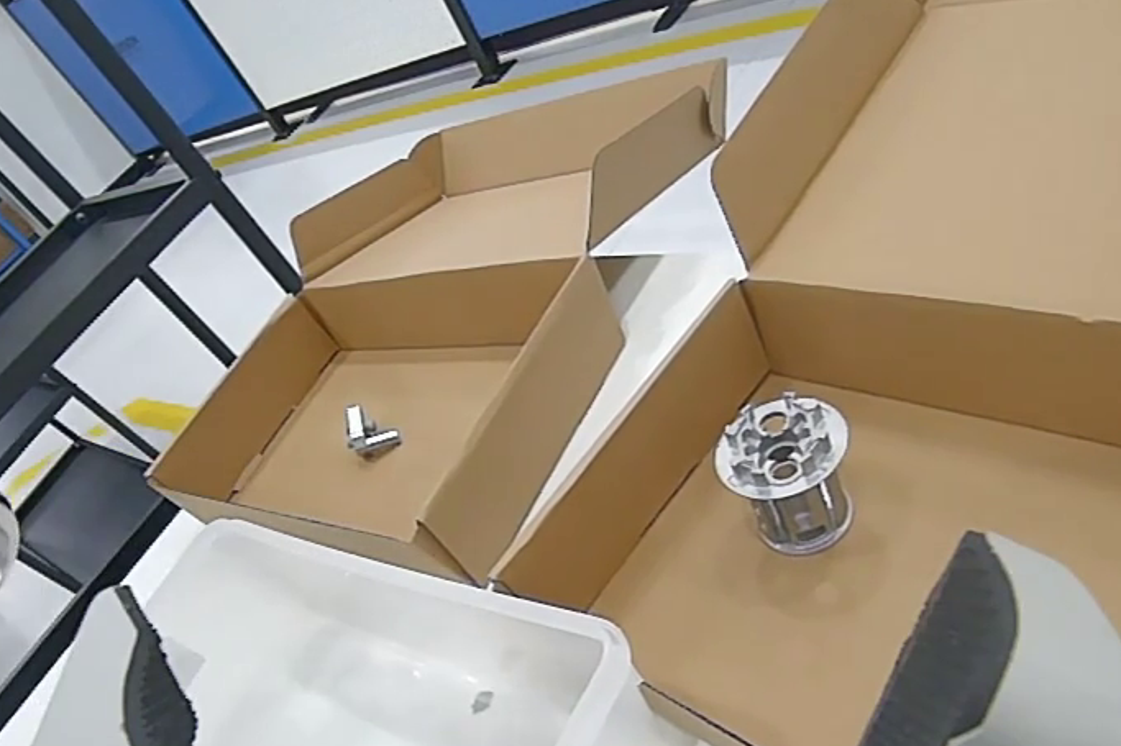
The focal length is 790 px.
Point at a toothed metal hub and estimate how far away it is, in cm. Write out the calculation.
Position in the image: (778, 456)
Endpoints: (720, 477), (836, 472)
Apparent span = √((836 − 720)² + (477 − 472)²) = 116 px
Physical span ≈ 4.9 cm
Depth = focal length × physical span ÷ apparent span = 790 × 4.9 ÷ 116 = 33.4 cm
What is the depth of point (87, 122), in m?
3.24
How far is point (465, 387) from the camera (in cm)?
58.4
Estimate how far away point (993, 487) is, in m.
0.34
